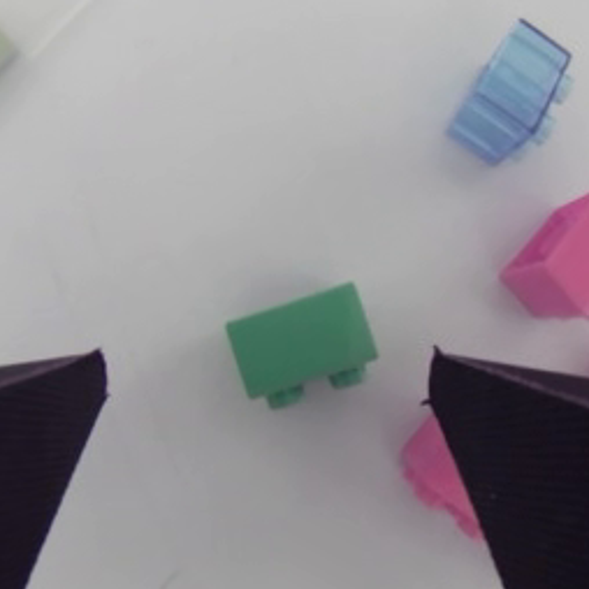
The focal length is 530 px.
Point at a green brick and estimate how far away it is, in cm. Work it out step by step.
Pixel: (302, 342)
Edges: (238, 370), (370, 326)
Size in pixels = √((370 − 238)² + (370 − 326)²) = 139 px
Actual size ≈ 3.2 cm
Depth = focal length × actual size ÷ size in pixels = 530 × 3.2 ÷ 139 = 12.2 cm
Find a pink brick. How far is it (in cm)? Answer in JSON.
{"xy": [434, 476], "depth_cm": 11.1}
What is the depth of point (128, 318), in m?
0.152
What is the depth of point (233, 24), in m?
0.166
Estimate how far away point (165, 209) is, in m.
0.157
